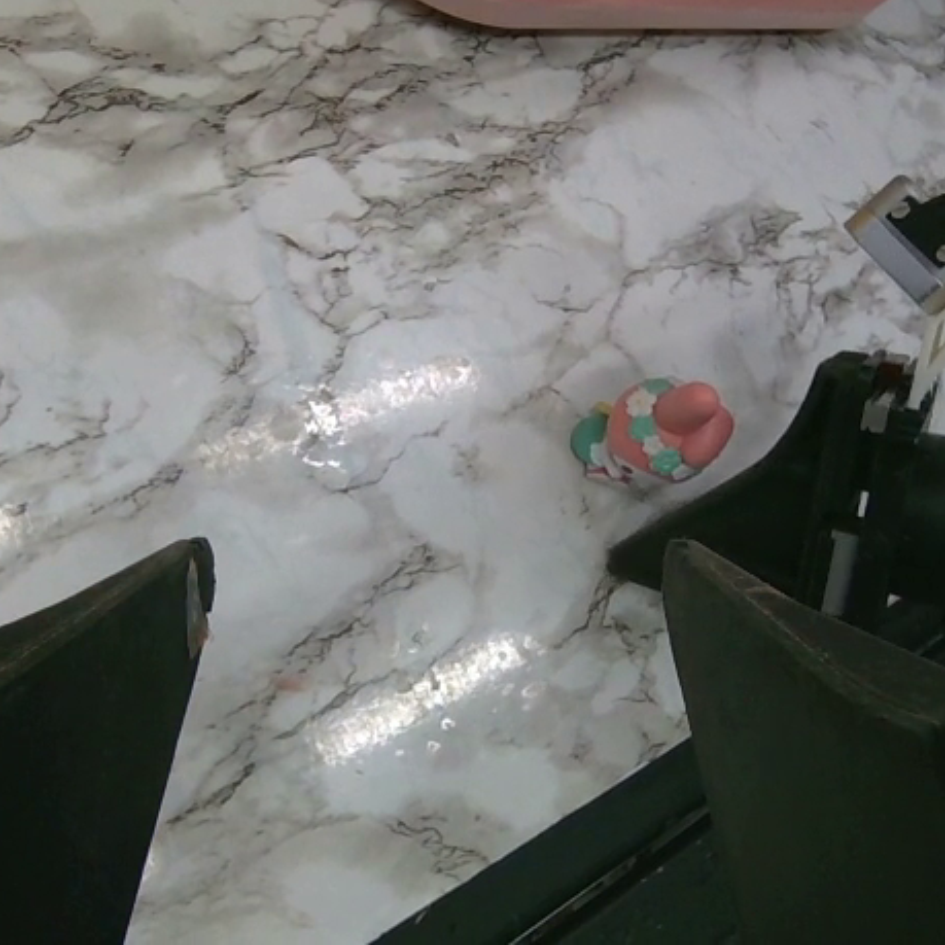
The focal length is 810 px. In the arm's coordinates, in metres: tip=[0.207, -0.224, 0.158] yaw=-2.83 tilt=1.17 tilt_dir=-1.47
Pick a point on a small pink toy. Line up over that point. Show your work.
Small pink toy: pixel (666, 429)
Spot straight below the gripper: (263, 610)
Error right in the picture ≈ 0.131 m
Error up in the picture ≈ 0.066 m
Picture right, in the arm's axes = (cos(yaw), sin(yaw)) = (cos(-2.83), sin(-2.83)) = (-0.952, -0.307)
Picture up, in the arm's axes = (-sin(yaw), cos(yaw)) = (0.307, -0.952)
Move = error right × picture right + error up × picture up = 0.131 × (-0.952, -0.307) + 0.066 × (0.307, -0.952) = (-0.104, -0.103) m
New position = tip + move = (0.207, -0.224) + (-0.104, -0.103) = (0.103, -0.327) m
Length of the move = √((-0.104)² + (-0.103)²) = 0.146 m
Lined up to begin with (within 0.02 m)? 0.146 ≥ 0.02, so no
